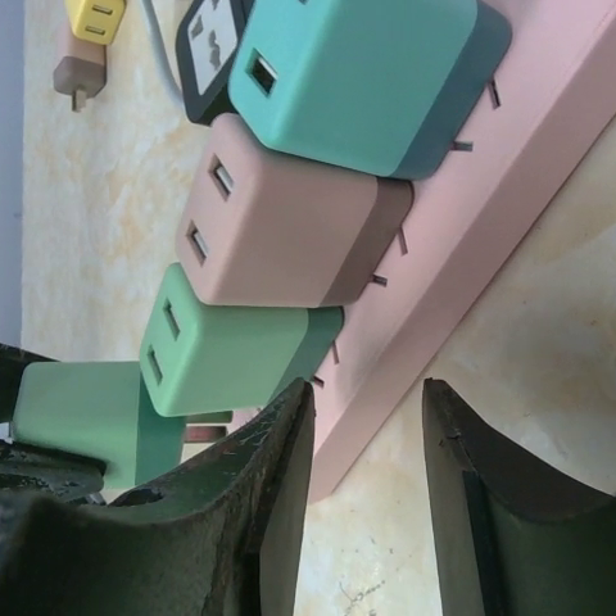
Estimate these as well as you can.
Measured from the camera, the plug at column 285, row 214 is 0.121 m away.
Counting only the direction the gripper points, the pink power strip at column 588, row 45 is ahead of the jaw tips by 0.028 m.
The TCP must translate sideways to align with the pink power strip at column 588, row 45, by 0.043 m right.
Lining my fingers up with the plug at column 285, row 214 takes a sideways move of 0.018 m left.
